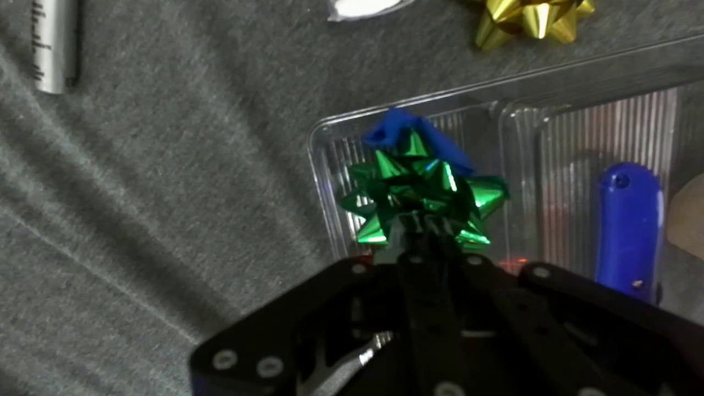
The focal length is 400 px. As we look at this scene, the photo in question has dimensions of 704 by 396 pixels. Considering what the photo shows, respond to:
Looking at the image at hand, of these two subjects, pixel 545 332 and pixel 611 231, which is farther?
pixel 611 231

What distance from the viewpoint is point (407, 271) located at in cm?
11.8

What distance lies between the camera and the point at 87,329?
0.729 feet

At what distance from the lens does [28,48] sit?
17.1 centimetres

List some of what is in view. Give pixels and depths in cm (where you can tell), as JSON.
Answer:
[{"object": "green bow", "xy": [432, 176], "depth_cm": 16.6}, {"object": "grey cloth", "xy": [164, 164], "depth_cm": 19.7}, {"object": "blue scrap", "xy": [396, 124]}]

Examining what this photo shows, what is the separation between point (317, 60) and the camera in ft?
0.625

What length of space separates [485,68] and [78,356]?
0.889 ft

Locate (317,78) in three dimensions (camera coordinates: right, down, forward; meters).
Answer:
(-0.017, -0.058, 0.193)

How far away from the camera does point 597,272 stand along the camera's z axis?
0.193 metres

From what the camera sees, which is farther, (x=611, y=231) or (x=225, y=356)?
(x=611, y=231)

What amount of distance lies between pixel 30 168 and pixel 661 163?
290 millimetres

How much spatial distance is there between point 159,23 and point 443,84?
0.134 metres

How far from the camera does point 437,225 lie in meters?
0.157

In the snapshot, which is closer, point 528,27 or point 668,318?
point 668,318

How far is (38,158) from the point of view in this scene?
18.7cm

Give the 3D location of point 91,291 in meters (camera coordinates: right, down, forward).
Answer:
(-0.138, 0.049, 0.214)

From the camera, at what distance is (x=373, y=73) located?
197 millimetres

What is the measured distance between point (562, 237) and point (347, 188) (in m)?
0.108
